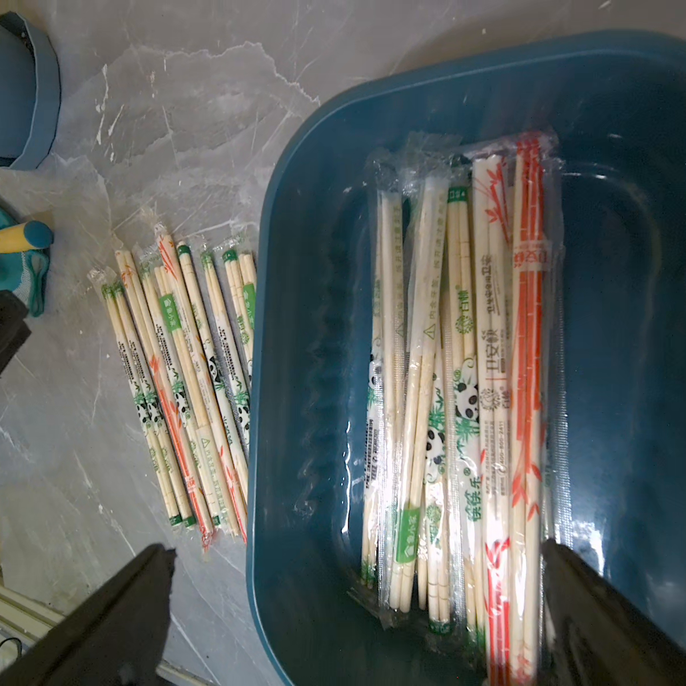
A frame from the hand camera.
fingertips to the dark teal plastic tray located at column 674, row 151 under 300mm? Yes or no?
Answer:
Yes.
